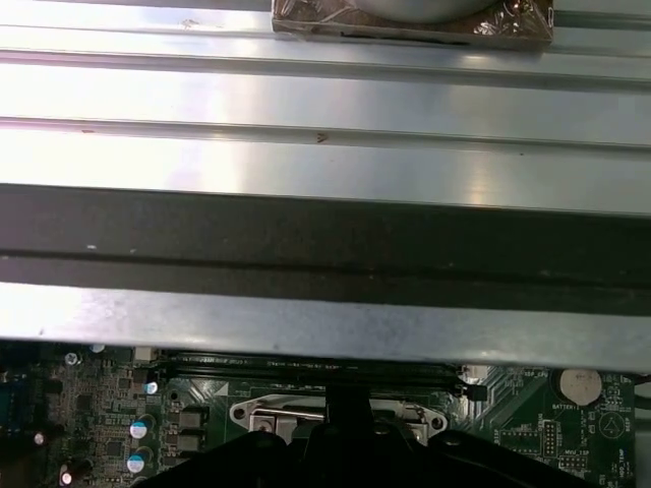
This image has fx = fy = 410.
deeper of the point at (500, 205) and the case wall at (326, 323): the point at (500, 205)
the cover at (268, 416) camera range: 0.187 m
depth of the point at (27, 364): 0.192 m
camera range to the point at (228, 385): 0.192 m
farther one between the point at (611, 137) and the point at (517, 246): the point at (611, 137)
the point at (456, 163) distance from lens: 0.231 m
